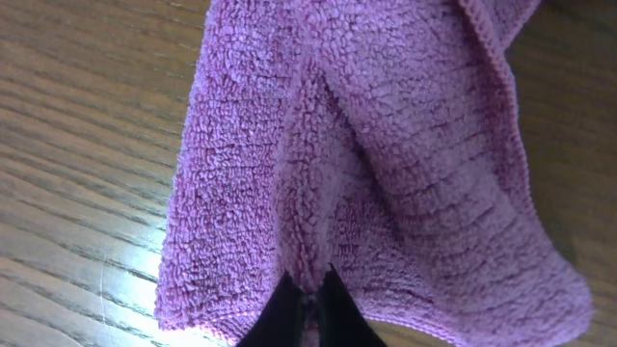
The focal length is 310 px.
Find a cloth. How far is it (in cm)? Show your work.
Position in the image: (352, 162)
Endpoints: (176, 173), (527, 173)
Apparent size = 527 - 176 = 351 px
Real size ≈ 12.5 cm
Depth = focal length × real size / apparent size = 310 × 12.5 / 351 = 11.0 cm
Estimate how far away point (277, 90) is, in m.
0.108
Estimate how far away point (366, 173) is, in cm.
11.1
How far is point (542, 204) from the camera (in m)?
0.118
